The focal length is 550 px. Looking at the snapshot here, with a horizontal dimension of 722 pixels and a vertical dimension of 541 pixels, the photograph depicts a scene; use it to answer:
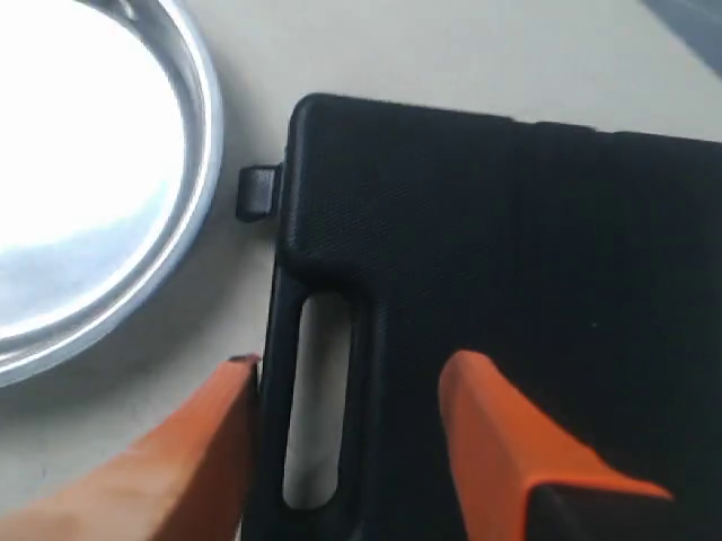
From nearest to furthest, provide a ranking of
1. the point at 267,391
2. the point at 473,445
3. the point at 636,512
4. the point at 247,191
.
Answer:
the point at 636,512 → the point at 473,445 → the point at 267,391 → the point at 247,191

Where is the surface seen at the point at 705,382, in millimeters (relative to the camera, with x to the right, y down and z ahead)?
(144, 56, 233)

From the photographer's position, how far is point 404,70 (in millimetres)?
305

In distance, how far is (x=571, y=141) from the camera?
0.25 metres

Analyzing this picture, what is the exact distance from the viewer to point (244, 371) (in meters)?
0.10

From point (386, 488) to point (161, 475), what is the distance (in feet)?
0.50

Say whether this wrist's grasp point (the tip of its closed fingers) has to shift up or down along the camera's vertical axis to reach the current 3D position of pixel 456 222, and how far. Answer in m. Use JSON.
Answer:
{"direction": "up", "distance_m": 0.042}

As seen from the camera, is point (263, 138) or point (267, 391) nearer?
point (267, 391)

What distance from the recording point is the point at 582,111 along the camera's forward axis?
311mm

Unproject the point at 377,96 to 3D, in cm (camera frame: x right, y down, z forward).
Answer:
(1.0, -8.1, 30.0)

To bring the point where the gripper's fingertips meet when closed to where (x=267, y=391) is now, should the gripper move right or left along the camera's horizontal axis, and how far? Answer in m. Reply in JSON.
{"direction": "left", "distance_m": 0.034}

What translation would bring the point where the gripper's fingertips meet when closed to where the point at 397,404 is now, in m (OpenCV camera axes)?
(0.015, 0.028, 0.093)

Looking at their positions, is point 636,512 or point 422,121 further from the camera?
point 422,121

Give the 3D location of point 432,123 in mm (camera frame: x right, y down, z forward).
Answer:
(32, -53, 240)

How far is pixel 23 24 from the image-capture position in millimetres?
279

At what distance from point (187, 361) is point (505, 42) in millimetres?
241

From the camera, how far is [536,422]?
89mm

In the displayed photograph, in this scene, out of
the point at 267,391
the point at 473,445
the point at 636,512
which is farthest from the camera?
the point at 267,391

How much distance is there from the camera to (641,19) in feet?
1.08

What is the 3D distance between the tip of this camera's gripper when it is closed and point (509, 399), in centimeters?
3.6

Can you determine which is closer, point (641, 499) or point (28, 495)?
point (641, 499)

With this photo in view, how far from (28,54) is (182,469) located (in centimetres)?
27.6

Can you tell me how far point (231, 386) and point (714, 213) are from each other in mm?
238

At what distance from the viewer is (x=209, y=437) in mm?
82

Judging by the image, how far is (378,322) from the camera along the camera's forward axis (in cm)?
21.9

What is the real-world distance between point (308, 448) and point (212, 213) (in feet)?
0.40

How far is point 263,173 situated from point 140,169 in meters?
0.06
